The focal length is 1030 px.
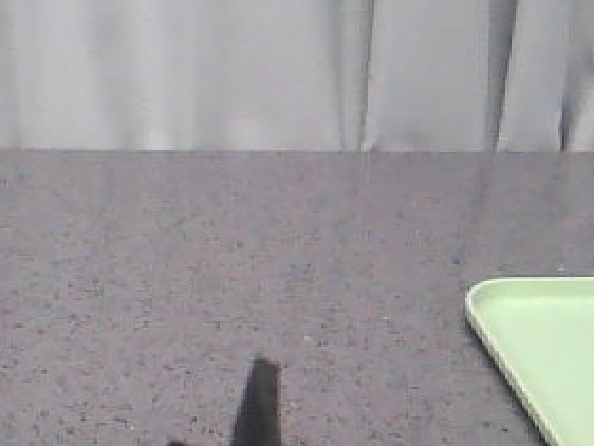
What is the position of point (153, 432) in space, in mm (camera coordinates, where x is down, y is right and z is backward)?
(94, -65, -459)

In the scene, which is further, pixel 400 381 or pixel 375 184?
pixel 375 184

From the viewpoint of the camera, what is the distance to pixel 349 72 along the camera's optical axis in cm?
78.9

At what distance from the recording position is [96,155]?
0.77 meters

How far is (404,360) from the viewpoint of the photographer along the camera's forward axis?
53.4cm

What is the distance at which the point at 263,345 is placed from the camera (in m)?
0.54

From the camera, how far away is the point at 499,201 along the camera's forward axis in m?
0.74

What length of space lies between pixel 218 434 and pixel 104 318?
119 mm

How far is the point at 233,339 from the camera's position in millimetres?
540

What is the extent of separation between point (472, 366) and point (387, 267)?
0.382ft

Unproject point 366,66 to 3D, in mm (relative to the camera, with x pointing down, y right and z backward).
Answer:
(-117, 52, -790)

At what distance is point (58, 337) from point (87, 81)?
282 millimetres

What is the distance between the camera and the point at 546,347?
1.810ft

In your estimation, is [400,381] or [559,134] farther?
[559,134]

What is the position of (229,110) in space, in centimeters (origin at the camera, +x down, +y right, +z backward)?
(-8.4, -5.1, -78.5)

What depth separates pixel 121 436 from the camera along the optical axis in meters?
0.45

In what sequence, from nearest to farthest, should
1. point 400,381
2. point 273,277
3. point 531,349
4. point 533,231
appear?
point 400,381, point 531,349, point 273,277, point 533,231

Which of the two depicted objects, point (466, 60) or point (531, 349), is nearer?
point (531, 349)

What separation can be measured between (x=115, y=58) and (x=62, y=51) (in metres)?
0.04

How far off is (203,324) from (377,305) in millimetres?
102

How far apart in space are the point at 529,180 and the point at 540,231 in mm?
92

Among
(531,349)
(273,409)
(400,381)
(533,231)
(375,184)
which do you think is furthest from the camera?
(375,184)

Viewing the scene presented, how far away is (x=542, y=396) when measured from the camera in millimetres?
507
